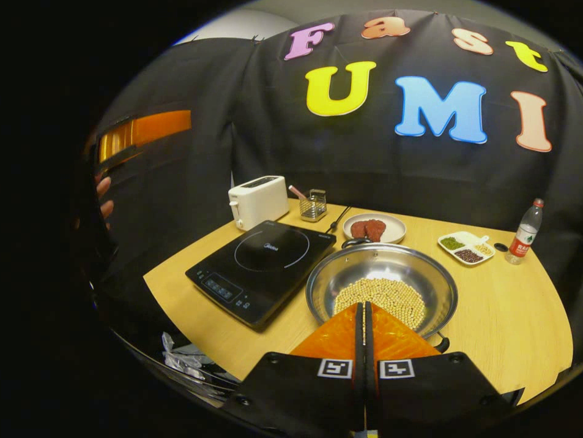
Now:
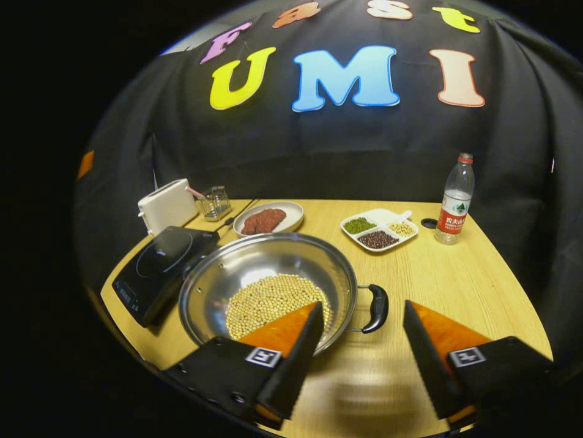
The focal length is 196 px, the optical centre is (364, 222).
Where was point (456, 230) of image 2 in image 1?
[522, 254]
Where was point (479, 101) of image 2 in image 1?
[548, 147]
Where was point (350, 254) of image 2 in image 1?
[448, 266]
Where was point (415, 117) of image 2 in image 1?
[496, 156]
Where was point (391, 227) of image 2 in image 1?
[475, 247]
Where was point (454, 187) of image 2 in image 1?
[527, 223]
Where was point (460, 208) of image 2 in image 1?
[529, 239]
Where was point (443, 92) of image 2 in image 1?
[521, 135]
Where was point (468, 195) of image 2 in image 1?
[535, 230]
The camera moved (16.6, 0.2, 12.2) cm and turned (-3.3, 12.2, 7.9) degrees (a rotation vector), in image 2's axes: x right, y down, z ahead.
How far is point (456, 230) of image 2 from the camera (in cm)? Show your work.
Match in image 1: (522, 254)
Lens distortion: too large to triangulate
Depth ≈ 41.0 cm
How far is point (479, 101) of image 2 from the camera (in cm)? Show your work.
Match in image 1: (548, 147)
Lens distortion: too large to triangulate
Depth ≈ 46.3 cm
